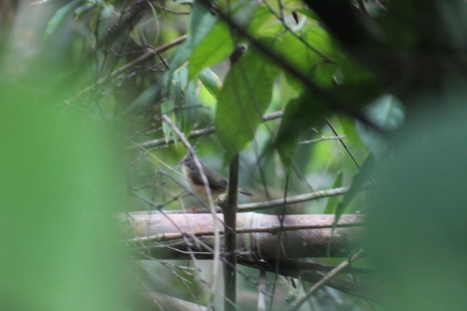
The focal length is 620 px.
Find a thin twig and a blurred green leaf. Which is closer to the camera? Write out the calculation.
Thin twig: pixel (278, 201), depth ≈ 113.6 cm
Blurred green leaf: pixel (244, 100), depth ≈ 71.5 cm
Comparison: 71.5 < 113.6
Answer: blurred green leaf
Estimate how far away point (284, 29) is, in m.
0.705
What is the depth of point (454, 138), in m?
0.524
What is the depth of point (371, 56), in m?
0.583
